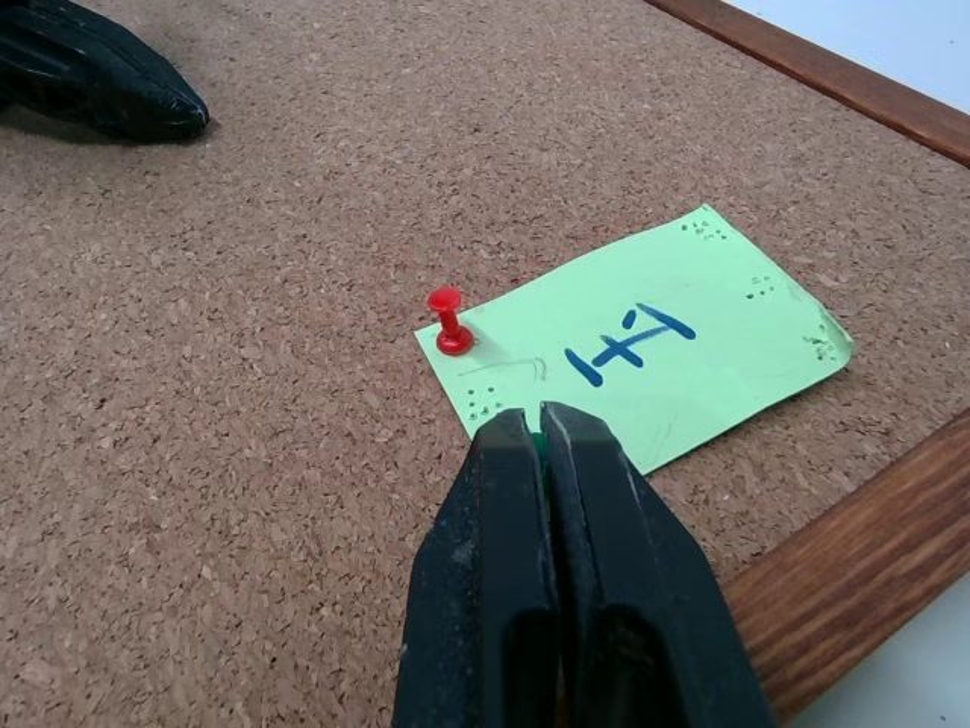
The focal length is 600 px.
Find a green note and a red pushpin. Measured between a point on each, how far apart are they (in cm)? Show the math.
Green note: at (644, 357), depth ≈ 12.1 cm
Red pushpin: at (449, 322), depth ≈ 12.0 cm
Difference across the image ≈ 4.0 cm
Depth difference = 12.1 - 12.0 = 0.1 cm
Total distance = √(difference across the image² + depth difference²) = √(4.0² + 0.1²) = 4.0 cm
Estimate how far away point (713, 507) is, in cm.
10.2
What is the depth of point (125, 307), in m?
0.137
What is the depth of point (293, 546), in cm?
10.2
